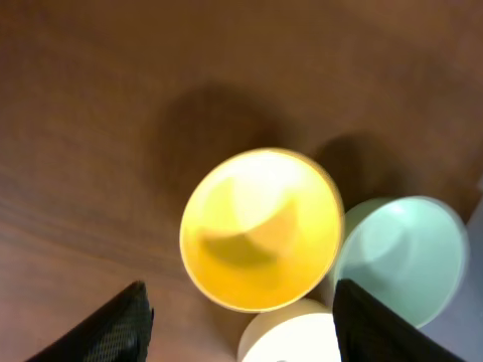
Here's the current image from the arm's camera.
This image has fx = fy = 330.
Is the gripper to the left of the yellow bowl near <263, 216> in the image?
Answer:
Yes.
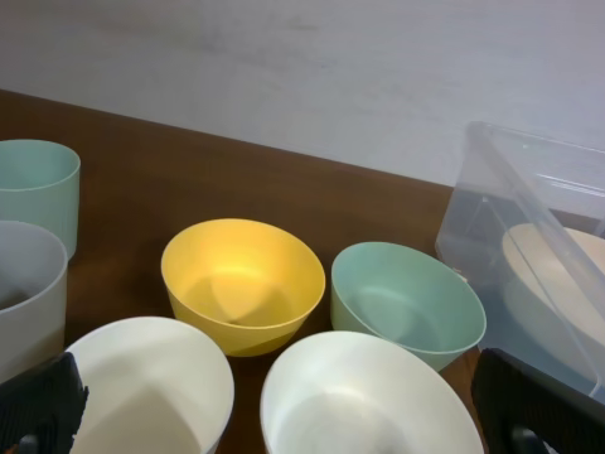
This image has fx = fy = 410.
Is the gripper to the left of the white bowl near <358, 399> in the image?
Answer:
Yes.
